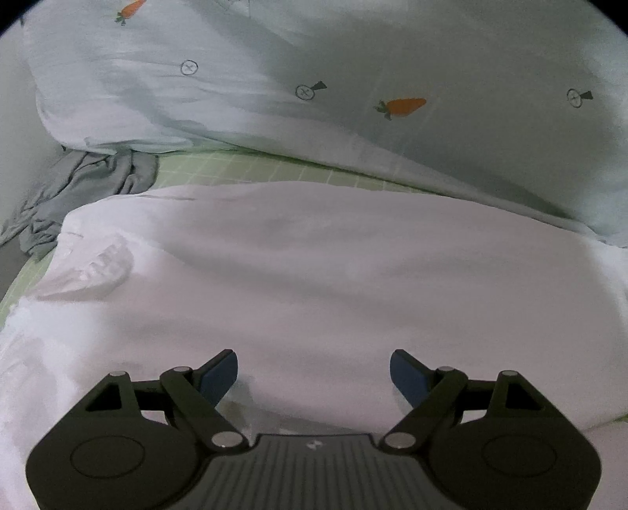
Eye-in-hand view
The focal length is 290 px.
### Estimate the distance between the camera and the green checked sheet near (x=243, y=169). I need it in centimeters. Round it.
37 centimeters

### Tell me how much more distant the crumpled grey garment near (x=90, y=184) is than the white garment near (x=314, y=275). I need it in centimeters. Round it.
5 centimeters

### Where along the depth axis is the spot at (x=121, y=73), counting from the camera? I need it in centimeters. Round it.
31 centimeters

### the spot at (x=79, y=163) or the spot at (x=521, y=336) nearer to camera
the spot at (x=521, y=336)

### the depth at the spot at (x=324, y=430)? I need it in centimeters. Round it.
19 centimeters

